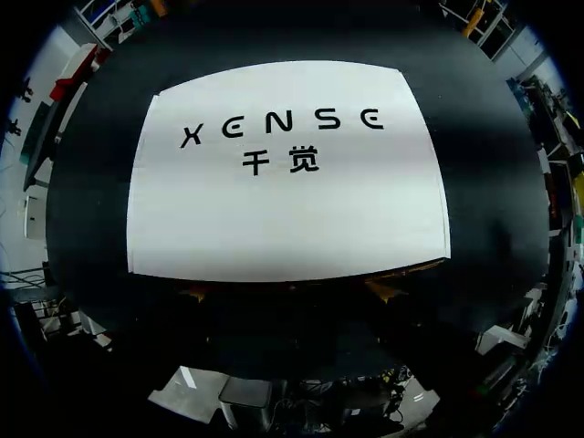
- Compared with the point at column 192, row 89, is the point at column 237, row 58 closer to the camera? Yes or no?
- no
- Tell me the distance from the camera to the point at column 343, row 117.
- Close to 0.094 m.
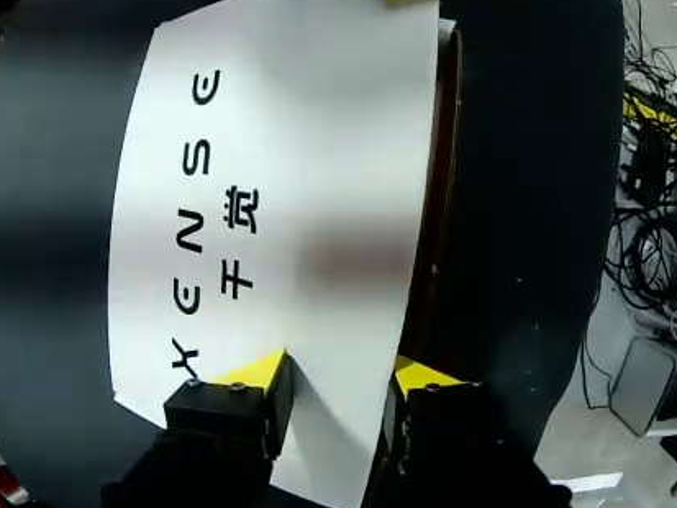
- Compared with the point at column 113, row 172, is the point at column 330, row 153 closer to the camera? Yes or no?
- yes
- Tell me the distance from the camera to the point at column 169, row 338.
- Close to 0.130 m.
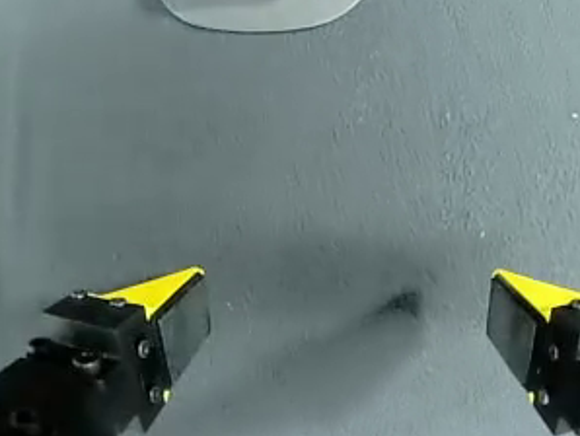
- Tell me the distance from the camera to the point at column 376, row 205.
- Close to 0.127 m.
